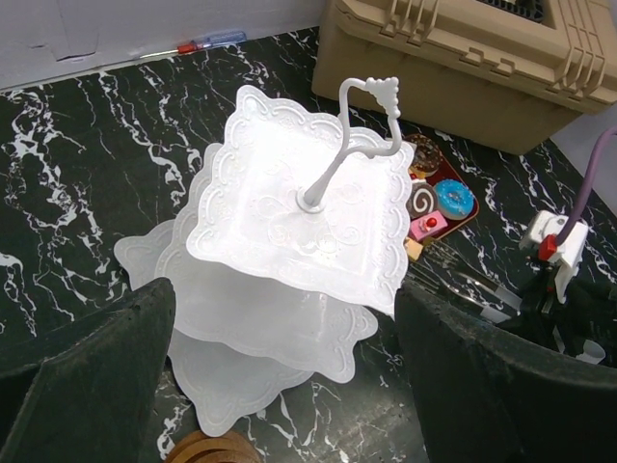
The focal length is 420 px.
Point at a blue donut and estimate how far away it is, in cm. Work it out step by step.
Pixel: (454, 195)
Opposite edges: (454, 179), (454, 219)
Span in pixels = 219 − 179 = 40 px
True span ≈ 6.5 cm
Distance = focal length × true span / span in pixels = 420 × 6.5 / 40 = 68.2 cm
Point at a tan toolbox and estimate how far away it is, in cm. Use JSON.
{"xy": [502, 74], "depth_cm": 57.3}
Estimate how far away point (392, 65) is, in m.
0.60
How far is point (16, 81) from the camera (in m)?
0.56
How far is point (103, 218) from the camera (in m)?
0.52
